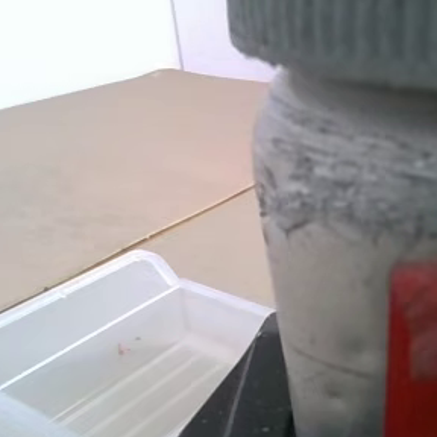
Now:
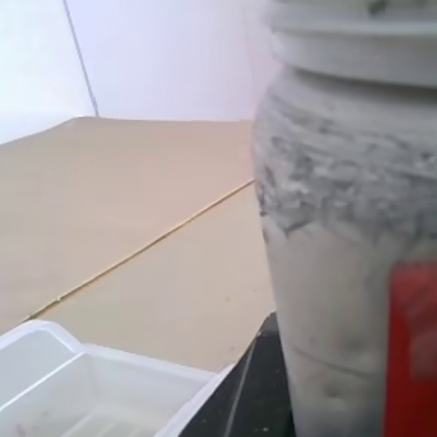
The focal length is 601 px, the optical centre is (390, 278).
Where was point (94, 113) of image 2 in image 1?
[180, 65]
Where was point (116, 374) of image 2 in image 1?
[207, 309]
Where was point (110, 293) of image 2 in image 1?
[195, 237]
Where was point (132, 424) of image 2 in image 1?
[217, 357]
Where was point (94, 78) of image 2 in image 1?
[182, 31]
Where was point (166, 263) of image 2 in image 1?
[248, 214]
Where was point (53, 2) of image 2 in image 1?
out of view
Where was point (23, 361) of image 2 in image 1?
[127, 287]
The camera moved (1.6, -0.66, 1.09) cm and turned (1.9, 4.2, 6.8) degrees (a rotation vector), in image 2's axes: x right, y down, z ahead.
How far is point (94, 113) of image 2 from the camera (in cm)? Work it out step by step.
Match in image 1: (180, 65)
Lens distortion: too large to triangulate
Depth by eye: about 84.9 cm
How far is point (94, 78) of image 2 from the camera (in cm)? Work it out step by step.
Match in image 1: (182, 31)
Lens distortion: too large to triangulate
Depth by eye: about 84.4 cm
